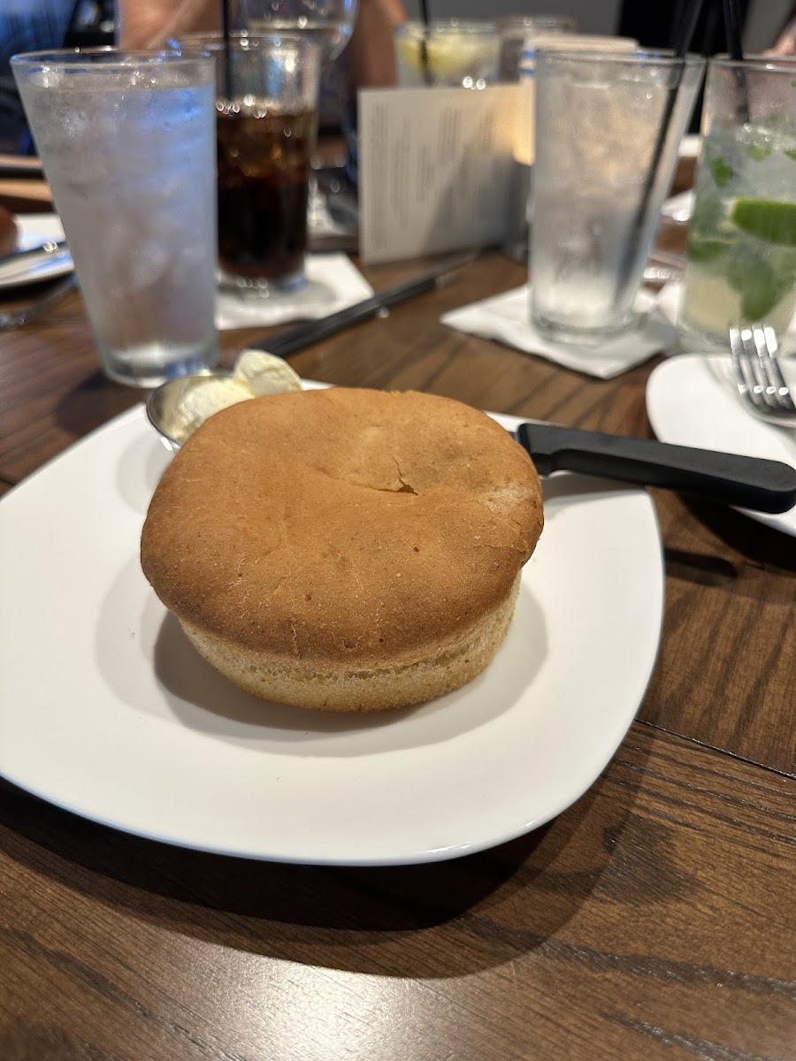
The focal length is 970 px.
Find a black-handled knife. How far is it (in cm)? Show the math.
Pixel: (360, 309)
Endpoints: (251, 348), (474, 256)
Apparent size = √((474 − 251)² + (348 − 256)²) = 241 px
Physical size ≈ 13.0 cm
Distance = focal length × physical size / apparent size = 970 × 13.0 / 241 = 52.3 cm
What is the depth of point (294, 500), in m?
0.305
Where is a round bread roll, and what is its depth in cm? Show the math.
Pixel: (345, 543)
Endpoints: (141, 553), (539, 530)
Apparent size = √((539 − 141)² + (553 − 530)²) = 399 px
Physical size ≈ 12.1 cm
Distance = focal length × physical size / apparent size = 970 × 12.1 / 399 = 29.4 cm
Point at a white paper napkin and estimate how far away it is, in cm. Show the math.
Pixel: (577, 357)
Endpoints: (442, 317), (669, 347)
Apparent size = √((669 − 442)² + (347 − 317)²) = 229 px
Physical size ≈ 12.0 cm
Distance = focal length × physical size / apparent size = 970 × 12.0 / 229 = 50.8 cm
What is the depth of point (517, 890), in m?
0.263
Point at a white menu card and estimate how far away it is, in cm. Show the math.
Pixel: (435, 168)
Endpoints: (370, 263), (497, 85)
Apparent size = √((497 − 370)² + (263 − 85)²) = 219 px
Physical size ≈ 13.3 cm
Distance = focal length × physical size / apparent size = 970 × 13.3 / 219 = 58.9 cm
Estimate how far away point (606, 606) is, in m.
0.315
